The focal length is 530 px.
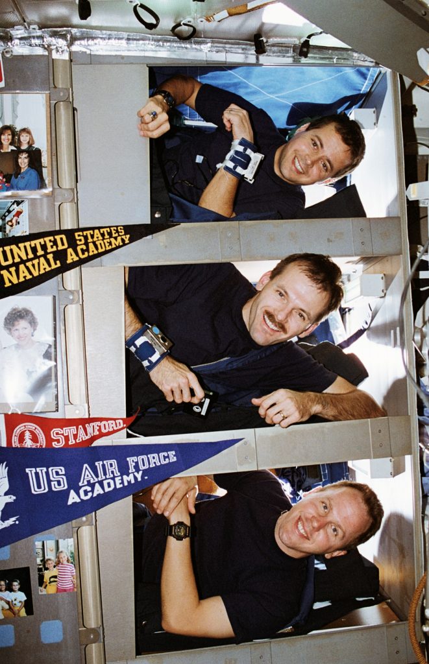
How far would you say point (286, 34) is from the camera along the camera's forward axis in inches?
100

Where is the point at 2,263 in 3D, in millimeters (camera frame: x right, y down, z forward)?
(-889, -287, 2219)

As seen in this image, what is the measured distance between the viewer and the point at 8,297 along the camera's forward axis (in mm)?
2225

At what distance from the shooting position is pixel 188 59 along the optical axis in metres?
2.51

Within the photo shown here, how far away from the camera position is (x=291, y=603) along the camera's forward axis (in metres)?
2.42

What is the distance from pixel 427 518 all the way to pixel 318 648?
0.76 metres

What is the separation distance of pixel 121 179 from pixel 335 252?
1.00 metres

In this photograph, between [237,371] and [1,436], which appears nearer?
[1,436]

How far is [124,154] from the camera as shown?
232cm

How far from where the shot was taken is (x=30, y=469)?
2.19 metres

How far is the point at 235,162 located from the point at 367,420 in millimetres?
1332

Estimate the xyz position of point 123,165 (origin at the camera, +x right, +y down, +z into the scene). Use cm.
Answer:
(-40, -73, 232)

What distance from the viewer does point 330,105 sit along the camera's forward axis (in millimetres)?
2719

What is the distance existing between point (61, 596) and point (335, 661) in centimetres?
124

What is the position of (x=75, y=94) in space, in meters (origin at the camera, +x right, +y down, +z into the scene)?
(-0.60, -1.04, 2.31)

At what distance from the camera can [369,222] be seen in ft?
7.93

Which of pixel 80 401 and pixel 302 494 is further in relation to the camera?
pixel 302 494

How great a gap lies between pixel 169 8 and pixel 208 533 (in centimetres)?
243

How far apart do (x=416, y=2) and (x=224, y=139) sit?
111 centimetres

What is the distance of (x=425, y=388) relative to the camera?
2.60 metres

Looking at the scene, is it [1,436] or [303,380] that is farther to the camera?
[303,380]
